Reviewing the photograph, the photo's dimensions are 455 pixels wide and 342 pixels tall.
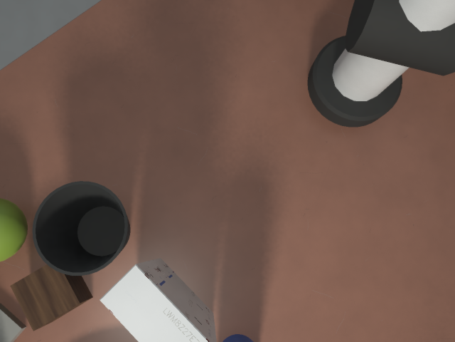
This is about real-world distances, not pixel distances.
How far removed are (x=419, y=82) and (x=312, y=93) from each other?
15.0cm

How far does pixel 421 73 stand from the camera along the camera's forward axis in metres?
0.560

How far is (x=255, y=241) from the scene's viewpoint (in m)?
0.511

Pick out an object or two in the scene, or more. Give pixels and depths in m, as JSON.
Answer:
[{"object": "block", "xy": [49, 295], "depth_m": 0.438}, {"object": "box", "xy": [159, 306], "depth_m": 0.320}]

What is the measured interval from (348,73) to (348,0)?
0.163m

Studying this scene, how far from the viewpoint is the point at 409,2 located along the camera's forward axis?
33.5 cm

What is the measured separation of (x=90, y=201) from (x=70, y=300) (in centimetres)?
10.8

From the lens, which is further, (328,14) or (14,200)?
(328,14)

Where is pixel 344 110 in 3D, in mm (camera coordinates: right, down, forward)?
(141, -72, 509)

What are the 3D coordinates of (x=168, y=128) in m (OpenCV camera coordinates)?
(-0.074, -0.053, 0.530)

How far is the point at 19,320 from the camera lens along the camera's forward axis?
482 millimetres

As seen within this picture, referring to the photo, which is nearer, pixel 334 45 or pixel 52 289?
pixel 52 289

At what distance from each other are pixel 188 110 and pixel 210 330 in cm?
27.4

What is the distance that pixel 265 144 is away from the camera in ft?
1.748

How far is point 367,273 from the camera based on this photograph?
0.511m

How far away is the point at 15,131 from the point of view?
0.520 meters

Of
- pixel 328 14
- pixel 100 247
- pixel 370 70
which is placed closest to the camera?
pixel 370 70

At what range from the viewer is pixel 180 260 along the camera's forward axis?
50.3cm
